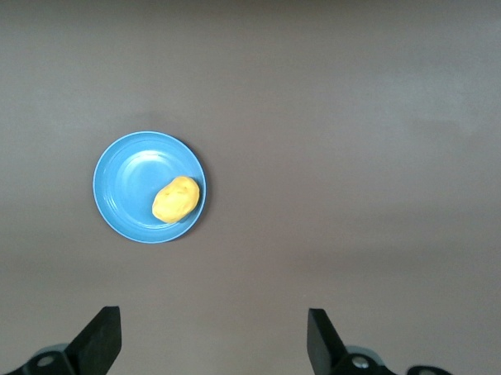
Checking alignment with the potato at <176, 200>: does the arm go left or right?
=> Left, no doubt.
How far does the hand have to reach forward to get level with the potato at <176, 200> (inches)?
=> The potato at <176, 200>: 14.9 in.
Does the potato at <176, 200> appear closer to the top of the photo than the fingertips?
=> Yes.
